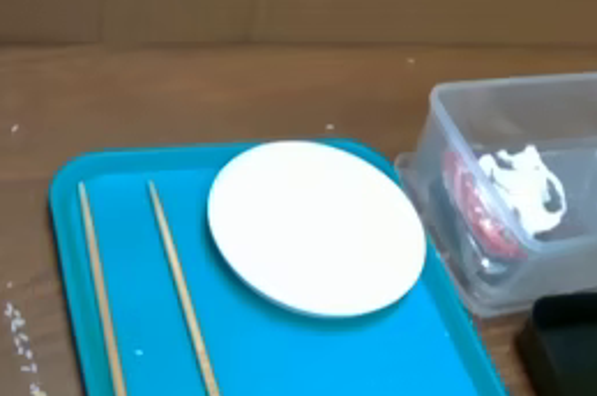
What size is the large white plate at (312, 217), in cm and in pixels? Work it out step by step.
Real size ≈ 18.3 cm
Edge pixels: (218, 180), (416, 279)
Size in pixels = √((416 - 218)² + (279 - 180)²) = 221 px
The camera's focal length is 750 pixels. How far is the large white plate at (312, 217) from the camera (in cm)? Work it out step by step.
Depth = focal length × real size / size in pixels = 750 × 18.3 / 221 = 62.1 cm
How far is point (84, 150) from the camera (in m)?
0.62
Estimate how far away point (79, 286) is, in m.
0.54
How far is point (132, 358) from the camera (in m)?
0.53
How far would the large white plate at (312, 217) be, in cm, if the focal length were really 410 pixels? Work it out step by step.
Depth = focal length × real size / size in pixels = 410 × 18.3 / 221 = 34.0 cm
